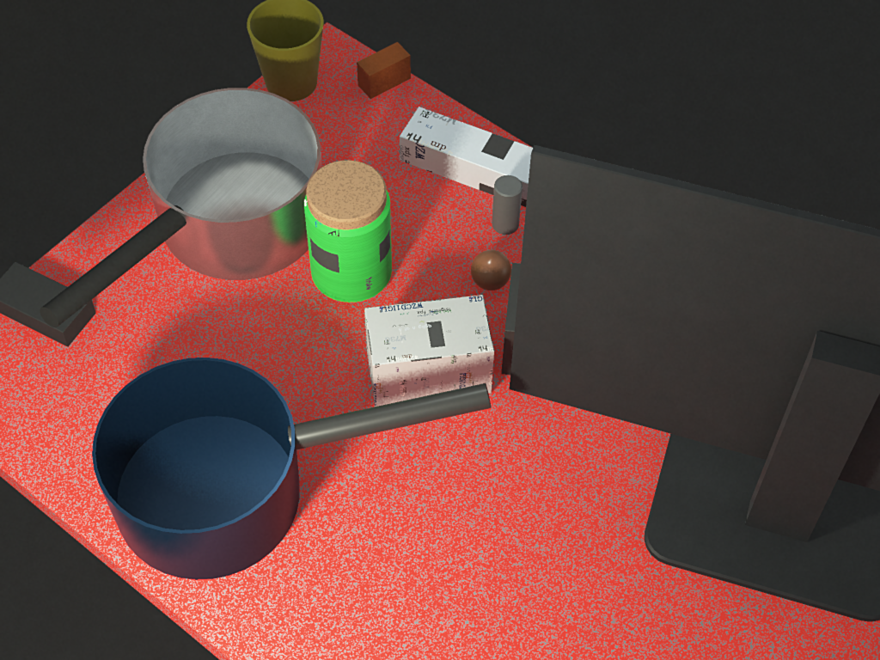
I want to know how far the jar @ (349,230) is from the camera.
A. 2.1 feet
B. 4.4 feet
B
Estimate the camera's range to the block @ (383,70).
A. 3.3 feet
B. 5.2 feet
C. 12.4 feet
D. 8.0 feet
B
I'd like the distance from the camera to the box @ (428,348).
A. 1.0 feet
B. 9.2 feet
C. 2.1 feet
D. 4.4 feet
D
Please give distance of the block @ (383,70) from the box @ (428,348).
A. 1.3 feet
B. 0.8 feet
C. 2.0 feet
A
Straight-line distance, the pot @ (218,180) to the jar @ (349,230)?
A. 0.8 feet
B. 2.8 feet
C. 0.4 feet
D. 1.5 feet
A
